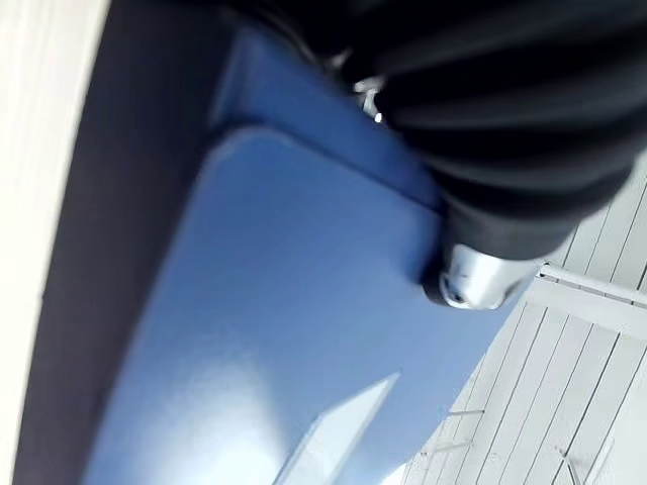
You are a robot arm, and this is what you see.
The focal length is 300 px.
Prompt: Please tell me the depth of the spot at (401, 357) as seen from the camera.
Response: 10.1 cm

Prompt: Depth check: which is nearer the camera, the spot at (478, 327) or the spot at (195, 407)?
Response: The spot at (195, 407)

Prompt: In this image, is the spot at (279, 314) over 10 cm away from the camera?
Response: No

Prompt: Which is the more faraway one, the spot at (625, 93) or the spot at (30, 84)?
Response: The spot at (30, 84)

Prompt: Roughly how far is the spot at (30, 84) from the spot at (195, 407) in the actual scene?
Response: 25.2 cm

